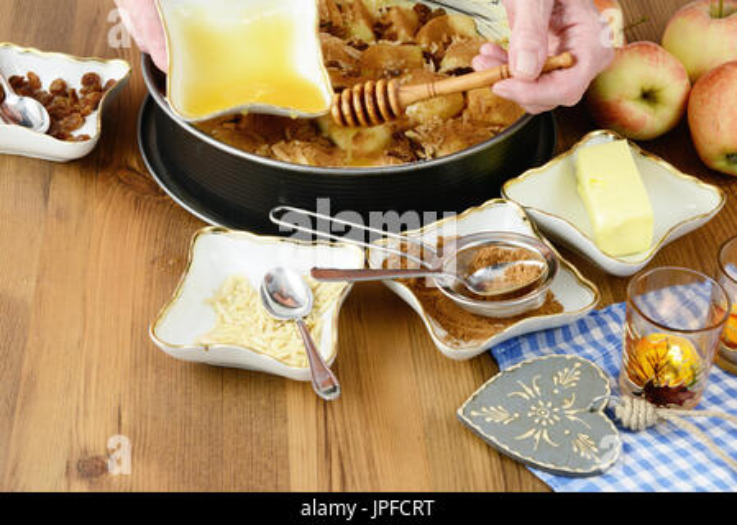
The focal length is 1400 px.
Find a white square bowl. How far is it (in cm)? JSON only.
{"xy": [573, 217], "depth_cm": 90.1}
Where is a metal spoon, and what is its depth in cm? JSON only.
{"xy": [470, 281], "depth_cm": 83.7}
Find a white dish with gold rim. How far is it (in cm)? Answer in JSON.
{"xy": [496, 220], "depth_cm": 88.4}
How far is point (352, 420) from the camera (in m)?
0.809
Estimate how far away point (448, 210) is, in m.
0.895
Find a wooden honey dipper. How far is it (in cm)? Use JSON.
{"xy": [402, 95], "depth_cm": 85.9}
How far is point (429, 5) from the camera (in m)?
1.022
